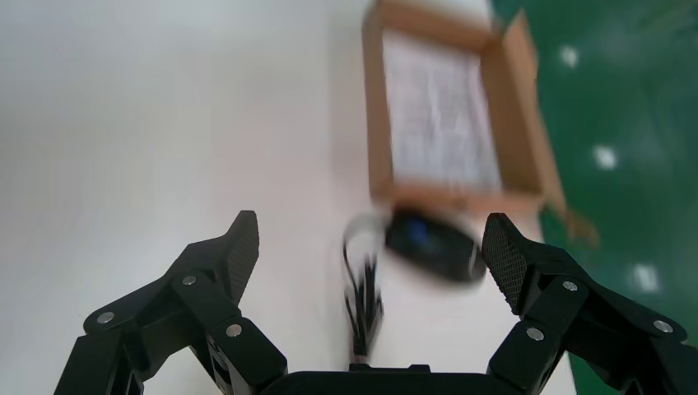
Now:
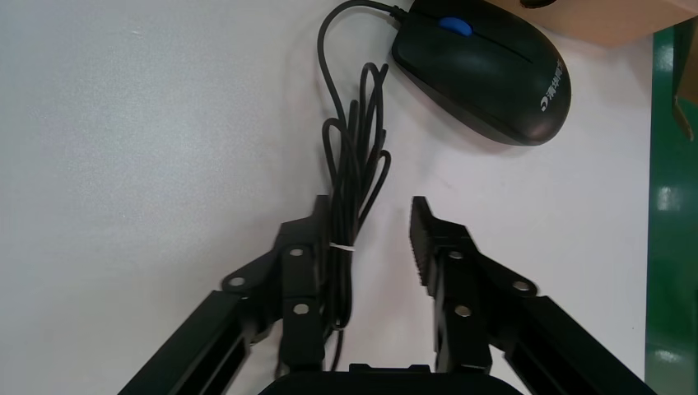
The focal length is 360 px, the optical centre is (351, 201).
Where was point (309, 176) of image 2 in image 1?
[342, 314]
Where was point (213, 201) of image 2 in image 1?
[290, 335]
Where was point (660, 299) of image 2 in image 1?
[580, 372]
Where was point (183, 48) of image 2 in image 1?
[270, 249]
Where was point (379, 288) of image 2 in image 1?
hidden
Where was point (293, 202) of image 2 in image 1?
[335, 331]
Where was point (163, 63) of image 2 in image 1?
[260, 259]
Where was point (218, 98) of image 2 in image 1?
[289, 275]
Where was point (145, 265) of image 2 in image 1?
hidden
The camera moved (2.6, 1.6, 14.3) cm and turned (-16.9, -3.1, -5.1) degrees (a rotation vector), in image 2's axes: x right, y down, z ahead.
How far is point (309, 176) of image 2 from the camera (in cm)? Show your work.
In image 1: (342, 314)
Lens distortion: small
With the camera's turn undone = (342, 314) rotated by (16.9, 3.1, 5.1) degrees = (357, 204)
Parallax in x = 357 - 309 = 48 px
Pixels from centre = 357 - 351 = 6 px
Depth = (focal length * move right - pixels from centre * move ahead) / parallax = (360 * 2.6 - 6 * 14.3) / 48 = (936 - 85.8) / 48 = 850.2 / 48 = 17.7 cm
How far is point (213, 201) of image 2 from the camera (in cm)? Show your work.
In image 1: (290, 335)
Lens distortion: small
With the camera's turn undone = (290, 335) rotated by (16.9, 3.1, 5.1) degrees = (307, 218)
Parallax in x = 307 - 213 = 94 px
Pixels from centre = 307 - 351 = -44 px
Depth = (focal length * move right - pixels from centre * move ahead) / parallax = (360 * 2.6 - (-44) * 14.3) / 94 = (936 - (-629.2)) / 94 = 1565.2 / 94 = 16.7 cm
